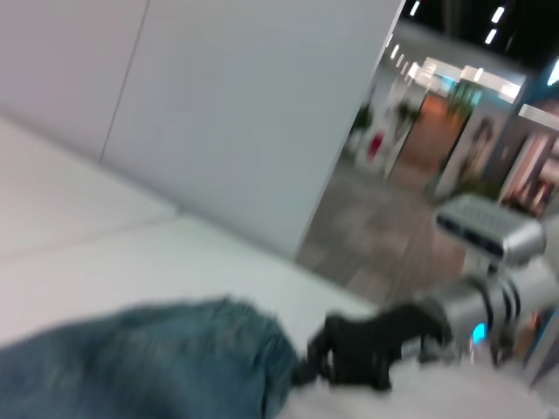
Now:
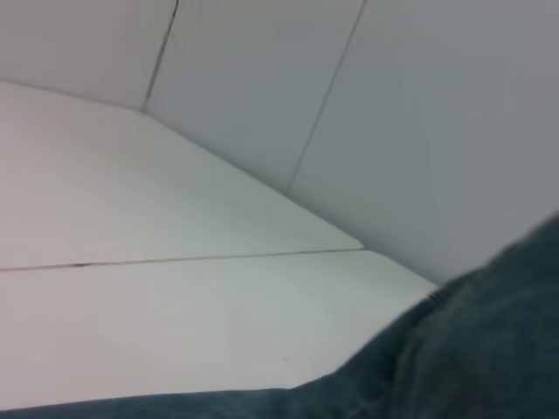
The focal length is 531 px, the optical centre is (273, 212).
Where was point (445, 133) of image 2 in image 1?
[243, 111]
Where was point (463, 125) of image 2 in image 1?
[256, 104]
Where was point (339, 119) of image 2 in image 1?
[149, 96]
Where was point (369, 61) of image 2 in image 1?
[171, 42]
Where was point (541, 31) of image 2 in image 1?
[310, 25]
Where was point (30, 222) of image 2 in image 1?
out of view
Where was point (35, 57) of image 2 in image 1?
out of view
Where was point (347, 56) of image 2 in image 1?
[150, 36]
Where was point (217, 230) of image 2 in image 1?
[40, 222]
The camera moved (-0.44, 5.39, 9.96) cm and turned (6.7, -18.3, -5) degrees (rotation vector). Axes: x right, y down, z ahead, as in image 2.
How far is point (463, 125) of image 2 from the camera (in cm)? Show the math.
Same point in image 1: (256, 104)
Lens distortion: small
With the camera's turn undone = (256, 104) rotated by (-6.7, 18.3, 5) degrees = (436, 171)
Disparity in y = 171 - 125 = 46 px
Pixels from centre = 171 - 212 = -41 px
Depth = (focal length × move down - pixels from centre × move ahead) / disparity = (531 × 5.39 - (-41) × 9.96) / 46 = (2862.09 - (-408.36)) / 46 = 3270.45 / 46 = 71.1 cm
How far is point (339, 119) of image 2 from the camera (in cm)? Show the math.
Same point in image 1: (149, 96)
Lens distortion: small
With the camera's turn undone = (149, 96) rotated by (-6.7, 18.3, 5) degrees = (329, 159)
Disparity in y = 159 - 119 = 40 px
Pixels from centre = 159 - 212 = -53 px
Depth = (focal length × move down - pixels from centre × move ahead) / disparity = (531 × 5.39 - (-53) × 9.96) / 40 = (2862.09 - (-527.88)) / 40 = 3389.97 / 40 = 84.7 cm
